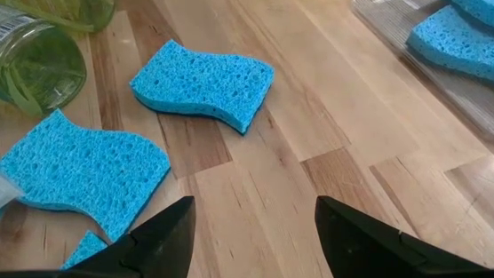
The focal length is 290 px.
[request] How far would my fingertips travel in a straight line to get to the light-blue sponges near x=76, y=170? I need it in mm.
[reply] Approx. 143 millimetres.
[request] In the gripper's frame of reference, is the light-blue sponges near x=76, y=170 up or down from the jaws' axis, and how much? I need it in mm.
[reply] Down: 21 millimetres.
